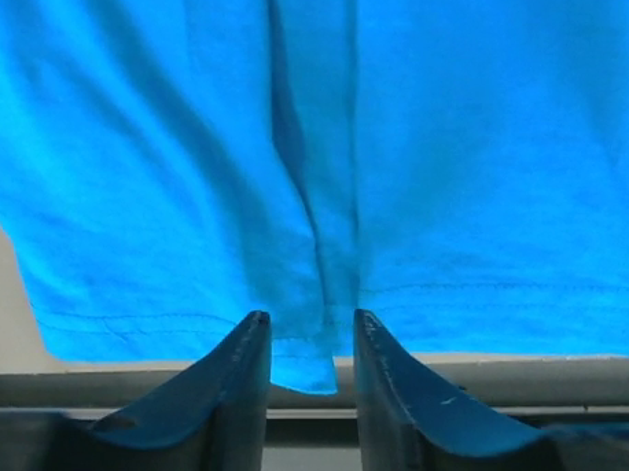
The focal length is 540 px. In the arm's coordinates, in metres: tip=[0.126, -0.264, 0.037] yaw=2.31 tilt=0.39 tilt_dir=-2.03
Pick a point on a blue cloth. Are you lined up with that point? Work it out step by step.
Blue cloth: pixel (462, 131)
Where the gripper would land: (320, 283)
Error right in the picture ≈ 0.037 m
Error up in the picture ≈ 0.049 m
Picture right, in the arm's axes = (cos(yaw), sin(yaw)) = (cos(2.31), sin(2.31)) = (-0.674, 0.739)
Picture up, in the arm's axes = (-sin(yaw), cos(yaw)) = (-0.739, -0.674)
Move = error right * picture right + error up * picture up = 0.037 * (-0.674, 0.739) + 0.049 * (-0.739, -0.674) = (-0.061, -0.006) m
New position = tip + move = (0.126, -0.264) + (-0.061, -0.006) = (0.065, -0.270) m
Length of the move = sqrt((-0.061)^2 + (-0.006)^2) = 0.061 m
Lined up (within 0.02 m)? 0.061 >= 0.02, so no
